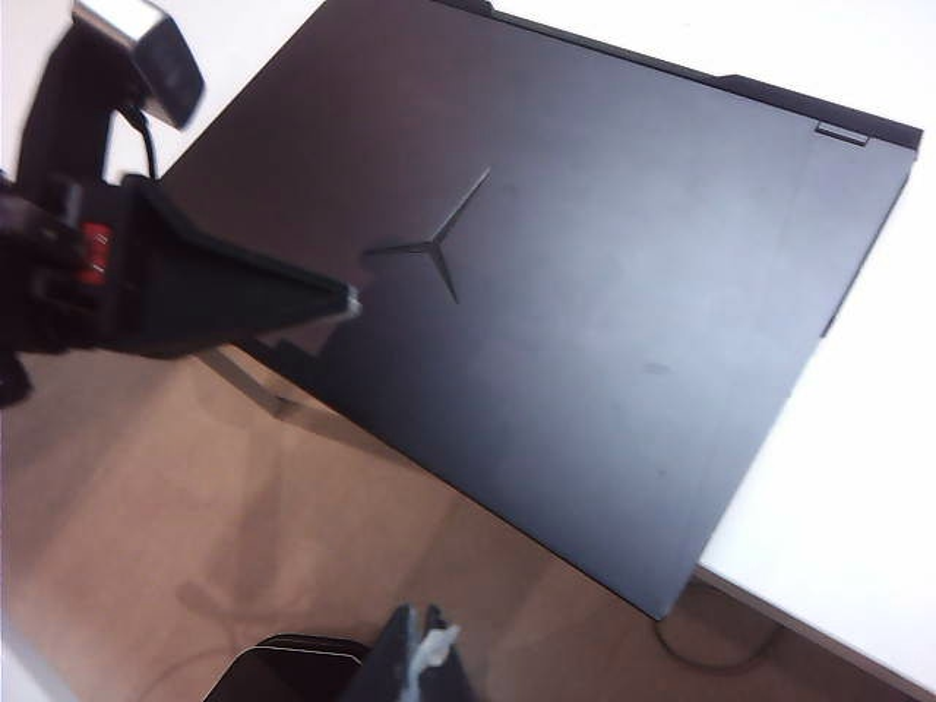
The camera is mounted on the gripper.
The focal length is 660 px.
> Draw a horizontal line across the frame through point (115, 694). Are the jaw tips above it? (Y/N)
Y.
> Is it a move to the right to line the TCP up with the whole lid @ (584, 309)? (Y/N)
Y.
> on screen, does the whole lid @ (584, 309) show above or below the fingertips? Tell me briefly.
The whole lid @ (584, 309) appears above the fingertips in the image.
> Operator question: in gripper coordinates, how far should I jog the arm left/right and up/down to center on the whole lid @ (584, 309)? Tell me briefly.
It's 54mm right and 61mm down.
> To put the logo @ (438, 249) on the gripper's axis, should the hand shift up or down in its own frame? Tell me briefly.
It's down in the gripper's frame.
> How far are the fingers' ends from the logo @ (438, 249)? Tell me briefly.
About 260mm from the logo @ (438, 249).
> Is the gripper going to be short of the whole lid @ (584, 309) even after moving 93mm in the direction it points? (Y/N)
Y.
